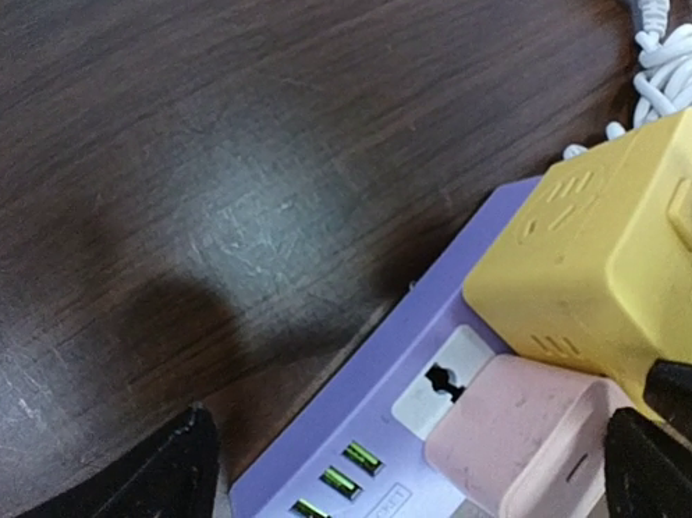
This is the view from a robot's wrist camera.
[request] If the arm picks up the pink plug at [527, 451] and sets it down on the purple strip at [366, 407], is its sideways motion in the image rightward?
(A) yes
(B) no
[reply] (B) no
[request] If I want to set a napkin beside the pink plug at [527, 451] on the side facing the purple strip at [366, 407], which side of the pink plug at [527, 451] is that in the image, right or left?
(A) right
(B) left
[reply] (B) left
